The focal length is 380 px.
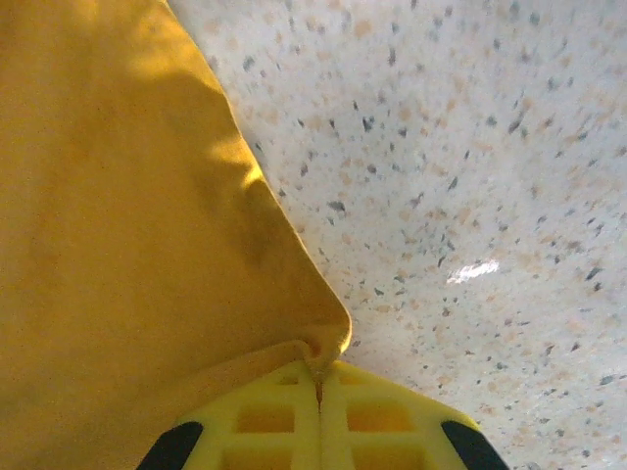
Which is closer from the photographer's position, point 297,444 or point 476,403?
point 297,444

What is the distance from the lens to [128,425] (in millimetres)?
124

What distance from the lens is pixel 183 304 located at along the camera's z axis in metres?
0.113

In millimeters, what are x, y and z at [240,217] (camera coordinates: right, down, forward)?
(-21, -6, 107)

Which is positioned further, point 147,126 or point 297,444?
point 147,126

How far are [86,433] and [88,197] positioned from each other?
0.079 metres

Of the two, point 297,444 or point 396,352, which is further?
point 396,352

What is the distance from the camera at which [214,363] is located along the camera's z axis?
0.117 meters

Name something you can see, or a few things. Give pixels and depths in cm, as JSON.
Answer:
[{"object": "t-shirt", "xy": [127, 245], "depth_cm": 11.2}]

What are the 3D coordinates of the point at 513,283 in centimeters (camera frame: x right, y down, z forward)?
(5.5, 1.2, 10.6)

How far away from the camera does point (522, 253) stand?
10.3cm

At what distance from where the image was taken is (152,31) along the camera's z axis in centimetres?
9.7

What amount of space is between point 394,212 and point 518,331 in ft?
0.165

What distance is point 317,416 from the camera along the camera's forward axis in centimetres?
6.5

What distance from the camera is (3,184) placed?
0.359ft

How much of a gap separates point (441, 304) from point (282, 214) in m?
0.052

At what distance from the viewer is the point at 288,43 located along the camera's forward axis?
9.6 centimetres

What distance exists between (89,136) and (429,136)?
0.092m
